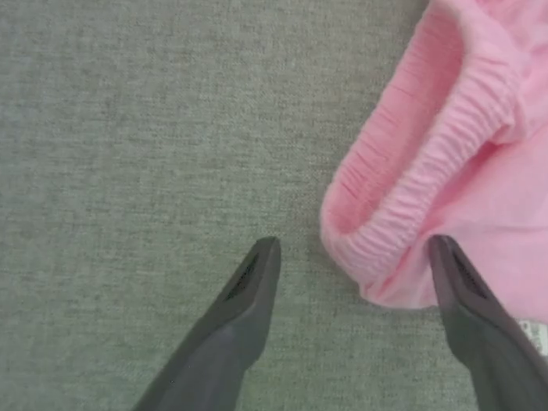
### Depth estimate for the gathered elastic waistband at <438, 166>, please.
It's about 9.6 centimeters away.

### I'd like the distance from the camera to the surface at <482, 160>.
10.4 centimeters, roughly.

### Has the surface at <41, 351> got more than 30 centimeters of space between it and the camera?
No

